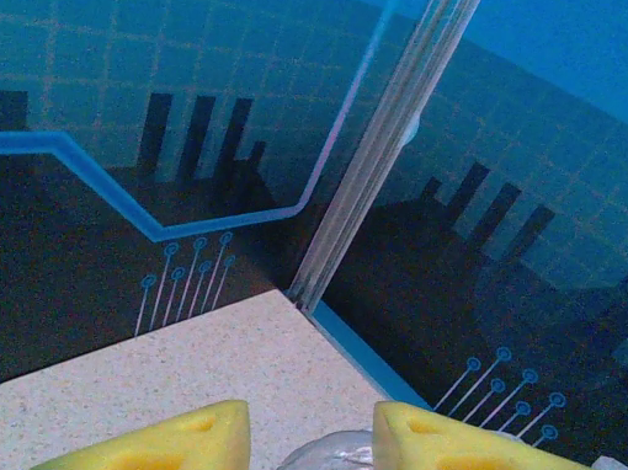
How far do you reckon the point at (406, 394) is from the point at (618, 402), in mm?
251
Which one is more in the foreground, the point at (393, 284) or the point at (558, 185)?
point at (558, 185)
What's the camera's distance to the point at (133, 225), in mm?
440
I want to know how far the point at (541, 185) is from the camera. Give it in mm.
514
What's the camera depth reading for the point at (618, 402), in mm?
495
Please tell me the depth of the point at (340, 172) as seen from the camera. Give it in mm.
629
